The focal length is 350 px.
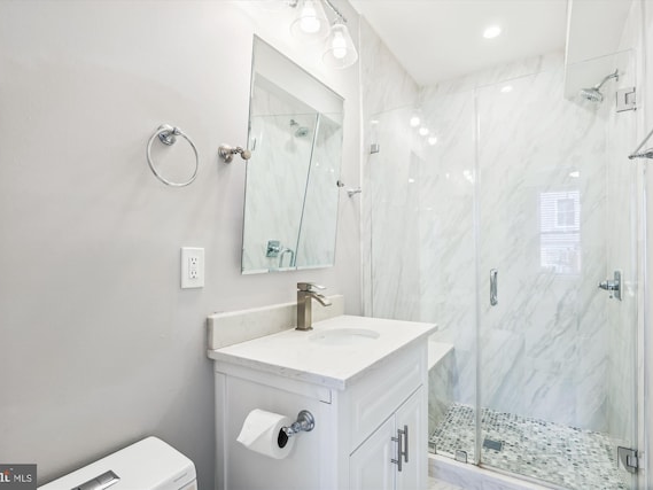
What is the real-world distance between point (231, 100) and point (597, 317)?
2317mm

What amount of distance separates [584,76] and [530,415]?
2087 millimetres

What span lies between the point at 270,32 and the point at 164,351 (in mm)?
1257

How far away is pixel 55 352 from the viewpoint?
78 cm

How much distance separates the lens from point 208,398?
1.12 meters

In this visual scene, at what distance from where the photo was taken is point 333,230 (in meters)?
1.80

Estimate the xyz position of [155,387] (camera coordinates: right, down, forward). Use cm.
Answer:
(-48, 40, 98)

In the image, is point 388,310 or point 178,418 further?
point 388,310

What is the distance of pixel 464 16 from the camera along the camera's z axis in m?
2.11

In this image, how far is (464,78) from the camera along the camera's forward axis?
281 centimetres

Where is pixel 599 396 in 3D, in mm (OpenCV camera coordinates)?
(1613, 895, 2071)

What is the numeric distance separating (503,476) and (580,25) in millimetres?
2330

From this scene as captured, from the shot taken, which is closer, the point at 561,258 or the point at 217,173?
the point at 217,173

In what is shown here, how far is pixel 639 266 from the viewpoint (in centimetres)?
159

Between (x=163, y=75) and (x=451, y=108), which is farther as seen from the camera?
(x=451, y=108)

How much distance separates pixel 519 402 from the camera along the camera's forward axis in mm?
2235

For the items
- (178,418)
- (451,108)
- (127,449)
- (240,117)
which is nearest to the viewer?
(127,449)

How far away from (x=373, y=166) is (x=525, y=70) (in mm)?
1483

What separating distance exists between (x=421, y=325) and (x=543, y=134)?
5.29 feet

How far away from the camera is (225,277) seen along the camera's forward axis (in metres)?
1.20

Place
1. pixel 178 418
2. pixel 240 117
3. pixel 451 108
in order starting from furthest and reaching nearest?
pixel 451 108 → pixel 240 117 → pixel 178 418

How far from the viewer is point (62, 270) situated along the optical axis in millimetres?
795

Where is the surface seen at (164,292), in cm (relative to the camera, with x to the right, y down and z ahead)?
(-47, 14, 101)
